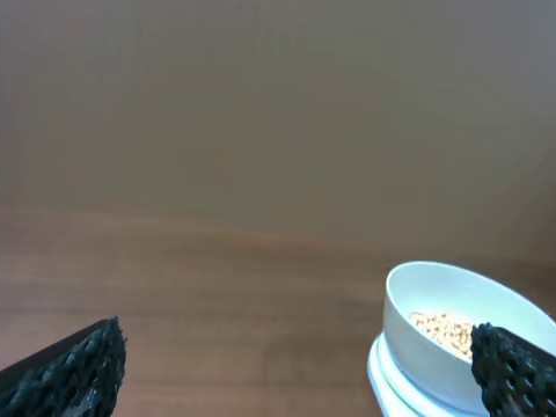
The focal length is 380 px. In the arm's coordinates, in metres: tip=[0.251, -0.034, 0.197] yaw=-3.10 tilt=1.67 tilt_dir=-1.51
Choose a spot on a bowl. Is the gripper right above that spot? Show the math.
Bowl: at (431, 287)
Where the gripper would land: below the image
Error right in the image ≈ 0.167 m
Error up in the image ≈ 0.288 m
Image right, in the arm's axes = (cos(yaw), sin(yaw)) = (cos(-3.10), sin(-3.10)) = (-0.999, -0.042)
Image up, in the arm's axes = (-sin(yaw), cos(yaw)) = (0.042, -0.999)
Move = error right * image right + error up * image up = 0.167 * (-0.999, -0.042) + 0.288 * (0.042, -0.999) = (-0.155, -0.295) m
Target = tip + move = (0.251, -0.034) + (-0.155, -0.295) = (0.096, -0.329) m
Length of the move = sqrt((-0.155)^2 + (-0.295)^2) = 0.333 m
Lined up (within 0.02 m)? 0.333 >= 0.02, so no
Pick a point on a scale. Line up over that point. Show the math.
Scale: at (395, 397)
Where the gripper would land: below the image
Error right in the image ≈ 0.115 m
Error up in the image ≈ 0.173 m
Image right, in the arm's axes = (cos(yaw), sin(yaw)) = (cos(-3.10), sin(-3.10)) = (-0.999, -0.042)
Image up, in the arm's axes = (-sin(yaw), cos(yaw)) = (0.042, -0.999)
Move = error right * image right + error up * image up = 0.115 * (-0.999, -0.042) + 0.173 * (0.042, -0.999) = (-0.108, -0.178) m
Target = tip + move = (0.251, -0.034) + (-0.108, -0.178) = (0.143, -0.212) m
Length of the move = sqrt((-0.108)^2 + (-0.178)^2) = 0.208 m
Lined up before moving (within 0.02 m)? 0.208 >= 0.02, so no
